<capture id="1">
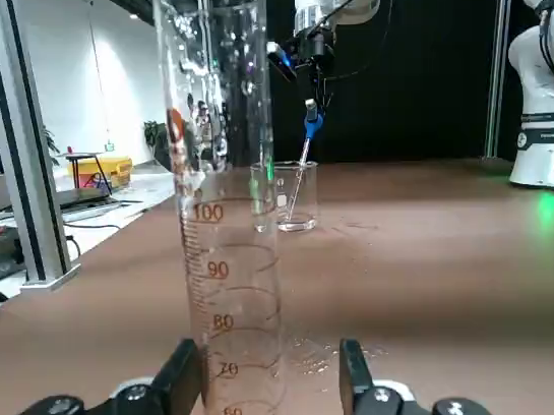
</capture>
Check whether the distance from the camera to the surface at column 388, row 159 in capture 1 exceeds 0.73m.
Yes

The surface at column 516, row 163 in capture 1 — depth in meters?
1.01m

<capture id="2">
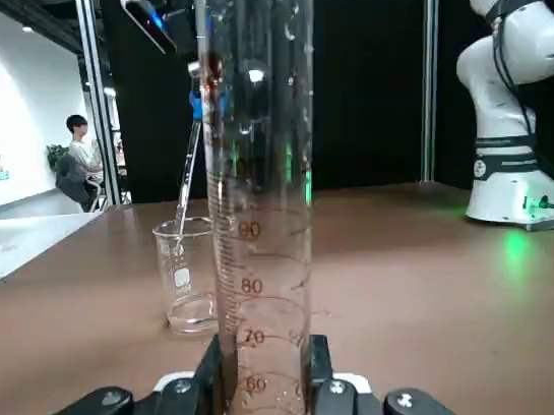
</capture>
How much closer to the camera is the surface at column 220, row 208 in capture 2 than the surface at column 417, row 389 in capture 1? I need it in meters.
0.19m

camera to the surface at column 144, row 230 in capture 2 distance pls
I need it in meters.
0.99m

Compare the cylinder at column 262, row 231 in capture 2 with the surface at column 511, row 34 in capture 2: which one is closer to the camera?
The cylinder at column 262, row 231 in capture 2

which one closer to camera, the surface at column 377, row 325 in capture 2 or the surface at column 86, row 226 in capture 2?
The surface at column 377, row 325 in capture 2

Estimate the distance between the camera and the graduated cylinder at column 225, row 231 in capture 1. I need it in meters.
0.12m

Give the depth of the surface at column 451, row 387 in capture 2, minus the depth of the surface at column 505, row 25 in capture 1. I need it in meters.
-1.17m

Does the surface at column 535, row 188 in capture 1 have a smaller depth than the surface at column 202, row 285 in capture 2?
No

